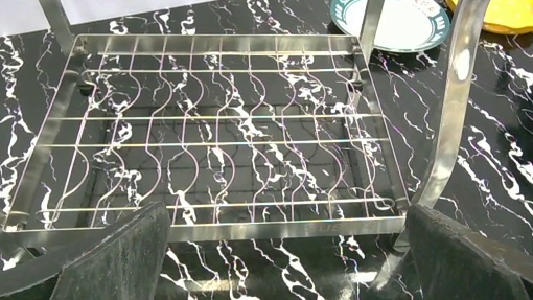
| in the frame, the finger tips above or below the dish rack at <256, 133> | Below. |
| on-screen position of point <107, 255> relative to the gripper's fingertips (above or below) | Below. |
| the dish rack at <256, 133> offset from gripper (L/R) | Left by 52 mm. |
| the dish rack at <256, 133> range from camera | 531 mm. |
